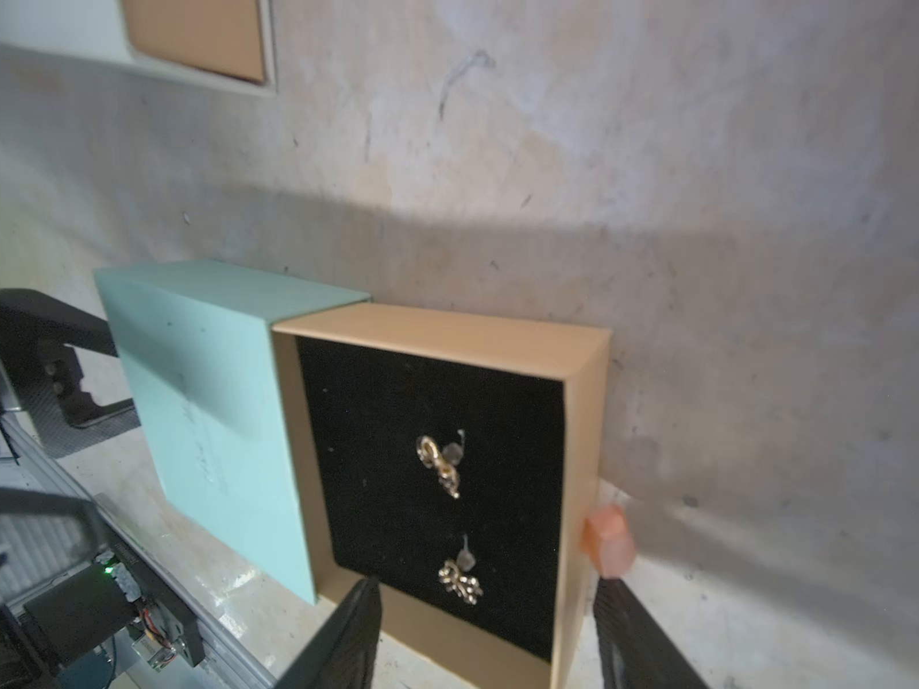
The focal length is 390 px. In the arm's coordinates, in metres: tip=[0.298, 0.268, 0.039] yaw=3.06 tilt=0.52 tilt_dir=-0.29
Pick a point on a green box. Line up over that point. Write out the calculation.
Green box: at (208, 387)
Where the gripper would land: (537, 517)
Gap right in the image ≈ -0.089 m
Gap up in the image ≈ 0.035 m
Image right, in the arm's axes = (cos(yaw), sin(yaw)) = (cos(3.06), sin(3.06)) = (-0.997, 0.082)
Image up, in the arm's axes = (-sin(yaw), cos(yaw)) = (-0.082, -0.997)
Move = gap right × image right + gap up × image up = -0.089 × (-0.997, 0.082) + 0.035 × (-0.082, -0.997) = (0.086, -0.042) m
Goal = tip + move = (0.298, 0.268) + (0.086, -0.042) = (0.384, 0.226) m
Length of the move = √(0.086² + (-0.042)²) = 0.096 m
Lined up already (within 0.02 m)? 0.096 ≥ 0.02, so no
